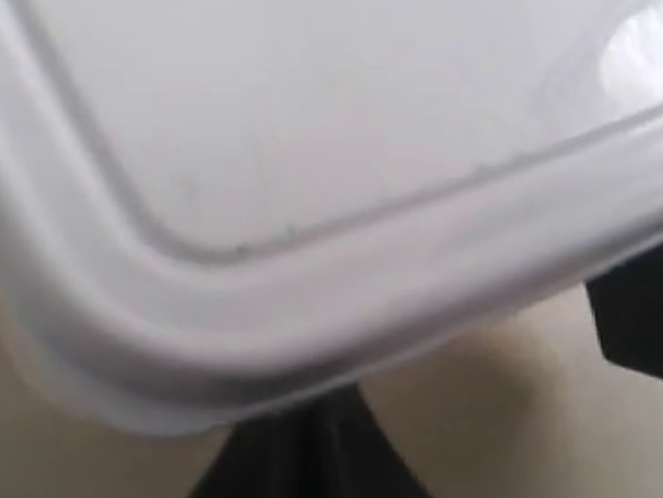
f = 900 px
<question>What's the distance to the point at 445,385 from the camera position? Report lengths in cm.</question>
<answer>Approximately 18.3 centimeters</answer>
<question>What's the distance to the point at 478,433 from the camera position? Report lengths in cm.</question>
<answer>Approximately 18.2 centimeters</answer>
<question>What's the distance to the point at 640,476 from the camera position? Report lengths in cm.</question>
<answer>Approximately 19.2 centimeters</answer>
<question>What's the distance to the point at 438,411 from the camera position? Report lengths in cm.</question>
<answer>Approximately 18.0 centimeters</answer>
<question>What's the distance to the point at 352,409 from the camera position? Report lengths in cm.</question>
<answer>Approximately 10.6 centimeters</answer>
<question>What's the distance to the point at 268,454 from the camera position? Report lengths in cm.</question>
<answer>Approximately 9.4 centimeters</answer>
